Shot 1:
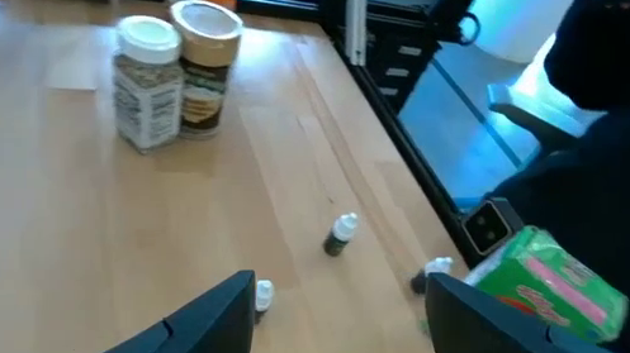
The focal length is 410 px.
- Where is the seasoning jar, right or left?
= left
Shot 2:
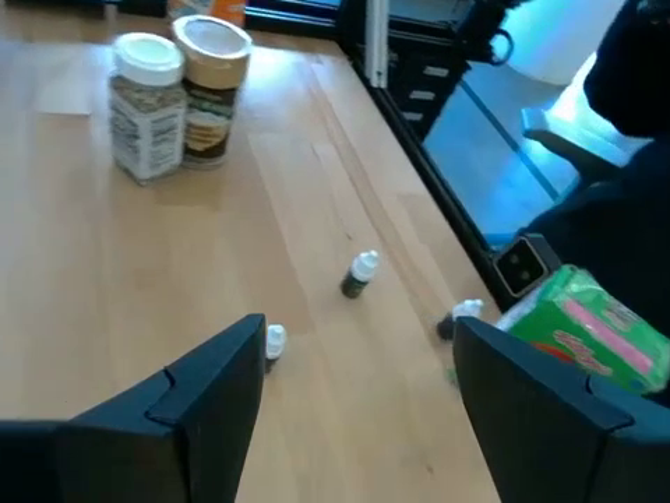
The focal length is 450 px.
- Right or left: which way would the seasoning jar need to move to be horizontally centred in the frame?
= right
